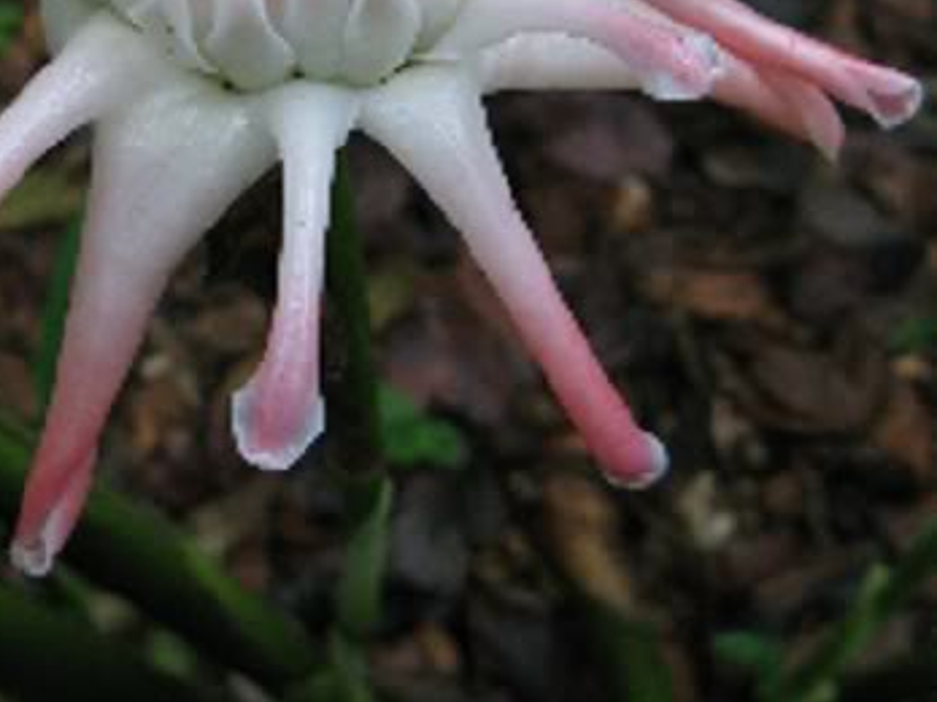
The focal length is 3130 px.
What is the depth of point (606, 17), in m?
0.407
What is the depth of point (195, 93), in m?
0.420
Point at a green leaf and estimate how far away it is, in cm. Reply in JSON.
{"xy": [55, 311], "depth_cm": 54.5}
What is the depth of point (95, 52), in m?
0.422
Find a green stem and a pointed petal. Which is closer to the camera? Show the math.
Green stem: pixel (355, 419), depth ≈ 49.9 cm
Pointed petal: pixel (133, 271), depth ≈ 41.2 cm
Compare the depths: 41.2 < 49.9
Closer to the camera: pointed petal
